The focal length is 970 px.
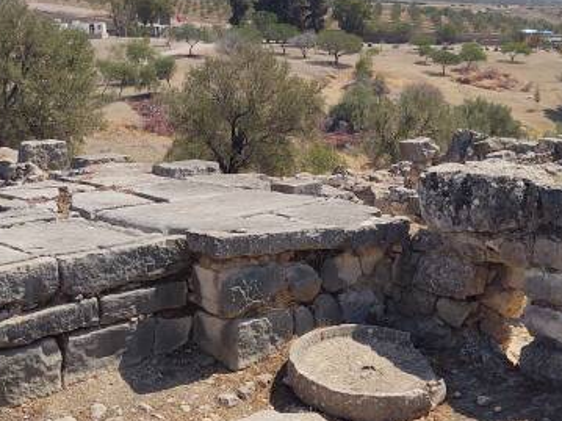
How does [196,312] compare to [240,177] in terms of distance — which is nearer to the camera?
[196,312]

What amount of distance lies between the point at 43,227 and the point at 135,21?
6477 cm

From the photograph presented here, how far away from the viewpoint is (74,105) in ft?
73.5

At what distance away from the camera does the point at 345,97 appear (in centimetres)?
3717

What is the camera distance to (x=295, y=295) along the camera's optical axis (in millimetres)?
7410

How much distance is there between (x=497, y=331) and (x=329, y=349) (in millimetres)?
1449

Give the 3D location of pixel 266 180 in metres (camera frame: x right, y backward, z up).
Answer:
(-0.16, -10.58, 0.33)

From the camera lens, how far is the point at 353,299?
25.7 feet

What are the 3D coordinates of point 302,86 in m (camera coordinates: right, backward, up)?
(0.50, -22.34, 2.85)

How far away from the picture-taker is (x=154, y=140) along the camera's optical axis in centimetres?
3232

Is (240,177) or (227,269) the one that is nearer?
(227,269)

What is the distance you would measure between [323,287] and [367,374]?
106 cm

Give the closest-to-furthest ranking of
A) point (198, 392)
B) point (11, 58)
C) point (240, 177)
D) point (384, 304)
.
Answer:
point (198, 392) → point (384, 304) → point (240, 177) → point (11, 58)

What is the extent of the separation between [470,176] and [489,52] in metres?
63.8

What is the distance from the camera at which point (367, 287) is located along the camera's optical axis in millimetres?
7960

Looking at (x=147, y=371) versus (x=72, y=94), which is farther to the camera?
(x=72, y=94)

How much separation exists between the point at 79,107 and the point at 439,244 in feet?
53.1

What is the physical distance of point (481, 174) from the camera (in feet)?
23.4

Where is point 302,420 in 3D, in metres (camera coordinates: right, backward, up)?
(0.14, -6.19, -1.33)

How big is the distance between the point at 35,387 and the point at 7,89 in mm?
16750

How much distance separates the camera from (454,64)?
5766 centimetres

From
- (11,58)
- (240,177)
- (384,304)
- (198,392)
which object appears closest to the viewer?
(198,392)

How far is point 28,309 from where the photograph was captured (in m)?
6.39
